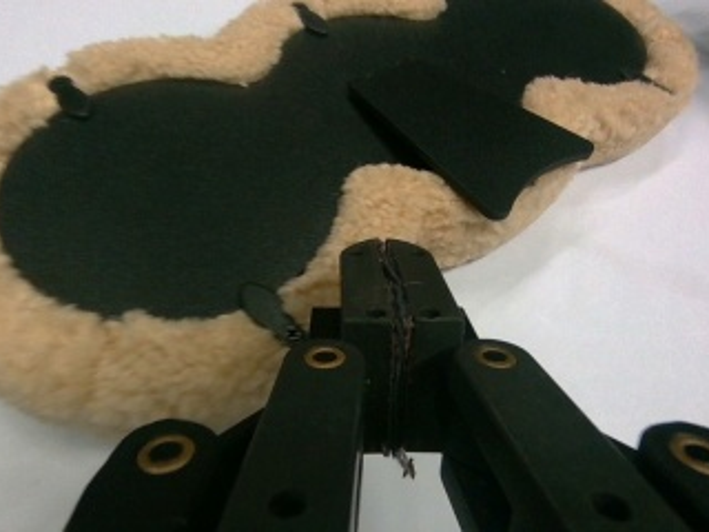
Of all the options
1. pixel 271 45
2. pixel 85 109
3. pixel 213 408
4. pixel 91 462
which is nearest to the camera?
pixel 213 408

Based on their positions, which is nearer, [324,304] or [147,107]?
[324,304]

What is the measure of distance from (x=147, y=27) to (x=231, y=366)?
191mm

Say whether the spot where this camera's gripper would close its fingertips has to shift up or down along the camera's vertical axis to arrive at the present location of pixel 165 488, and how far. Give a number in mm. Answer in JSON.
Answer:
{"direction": "down", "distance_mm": 17}

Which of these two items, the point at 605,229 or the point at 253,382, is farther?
the point at 605,229

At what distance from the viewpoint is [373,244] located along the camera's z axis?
10.5 centimetres

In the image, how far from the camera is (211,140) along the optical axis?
14.4 cm

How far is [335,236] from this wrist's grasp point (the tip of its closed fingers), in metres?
0.024

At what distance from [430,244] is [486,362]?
7.0 cm

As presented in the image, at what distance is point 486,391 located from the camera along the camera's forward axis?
0.066m

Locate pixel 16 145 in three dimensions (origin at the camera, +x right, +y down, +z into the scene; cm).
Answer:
(-9.4, -3.4, 13.0)

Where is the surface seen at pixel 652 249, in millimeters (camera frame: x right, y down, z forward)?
(109, -6, 179)

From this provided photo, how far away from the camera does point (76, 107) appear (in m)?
0.140

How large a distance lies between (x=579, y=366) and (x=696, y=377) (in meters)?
0.037

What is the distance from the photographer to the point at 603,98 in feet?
0.584

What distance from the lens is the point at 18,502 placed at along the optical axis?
0.106 m

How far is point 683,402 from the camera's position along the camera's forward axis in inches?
5.68

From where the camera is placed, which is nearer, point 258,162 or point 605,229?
point 258,162

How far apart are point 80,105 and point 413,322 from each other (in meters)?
0.125

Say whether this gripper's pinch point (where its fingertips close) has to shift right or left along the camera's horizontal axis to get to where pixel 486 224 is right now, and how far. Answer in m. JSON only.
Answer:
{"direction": "right", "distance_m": 0.033}

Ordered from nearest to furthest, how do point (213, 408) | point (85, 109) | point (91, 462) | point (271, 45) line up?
point (213, 408), point (91, 462), point (85, 109), point (271, 45)

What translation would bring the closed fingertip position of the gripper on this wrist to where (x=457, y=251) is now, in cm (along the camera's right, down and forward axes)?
(2.6, -1.2, 3.3)

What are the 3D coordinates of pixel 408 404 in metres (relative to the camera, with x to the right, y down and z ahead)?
(0.009, 0.023, 0.081)

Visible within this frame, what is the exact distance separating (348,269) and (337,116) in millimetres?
80

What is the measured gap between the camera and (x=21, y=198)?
0.400ft

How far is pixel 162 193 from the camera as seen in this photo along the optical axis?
13.0 centimetres

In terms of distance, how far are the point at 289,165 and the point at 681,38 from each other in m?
0.189
